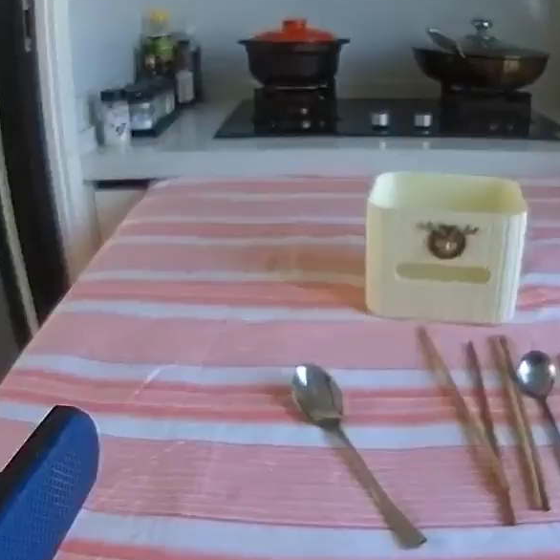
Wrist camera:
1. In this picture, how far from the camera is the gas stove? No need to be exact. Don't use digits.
One hundred twenty-four centimetres
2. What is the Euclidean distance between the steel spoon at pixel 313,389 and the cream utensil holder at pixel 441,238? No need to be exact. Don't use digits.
Twenty centimetres
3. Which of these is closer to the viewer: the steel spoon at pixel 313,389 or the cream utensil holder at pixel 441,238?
The steel spoon
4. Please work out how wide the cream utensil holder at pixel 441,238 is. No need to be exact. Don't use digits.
Sixteen centimetres
